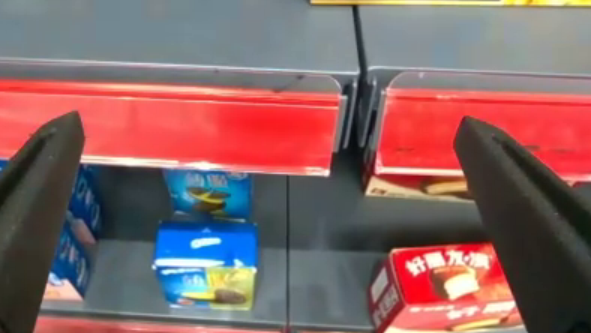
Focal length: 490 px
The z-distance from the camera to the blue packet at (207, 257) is 45.7 cm.
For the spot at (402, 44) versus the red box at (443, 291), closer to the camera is the spot at (402, 44).
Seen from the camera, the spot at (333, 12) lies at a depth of 23.3 cm.
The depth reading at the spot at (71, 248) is 49.3 cm.
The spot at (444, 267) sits 49.3 cm from the camera.
